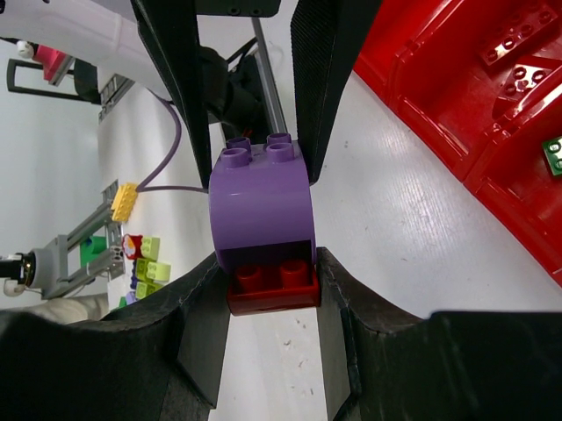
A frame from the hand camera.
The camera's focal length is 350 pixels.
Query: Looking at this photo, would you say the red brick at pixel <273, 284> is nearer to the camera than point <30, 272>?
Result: Yes.
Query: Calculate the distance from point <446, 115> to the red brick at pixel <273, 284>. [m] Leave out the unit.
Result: 0.332
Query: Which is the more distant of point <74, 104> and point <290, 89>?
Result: point <74, 104>
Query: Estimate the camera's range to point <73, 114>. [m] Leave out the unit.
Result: 2.264
